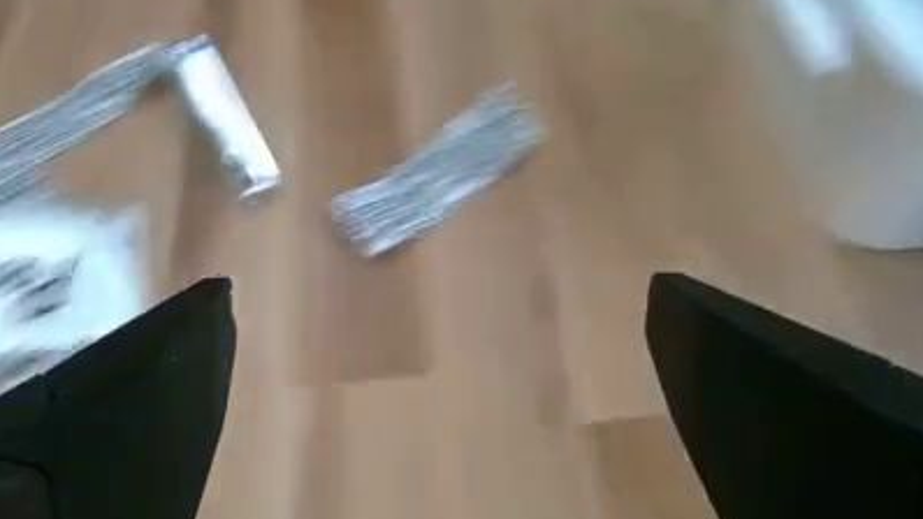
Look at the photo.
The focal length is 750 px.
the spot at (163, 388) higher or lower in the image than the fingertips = lower
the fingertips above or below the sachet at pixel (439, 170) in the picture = below
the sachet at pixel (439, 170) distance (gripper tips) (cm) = 17.1
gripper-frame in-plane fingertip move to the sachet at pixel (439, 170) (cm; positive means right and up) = (0.9, -4.1)
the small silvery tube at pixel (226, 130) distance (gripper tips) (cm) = 19.4
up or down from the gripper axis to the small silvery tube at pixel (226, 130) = down
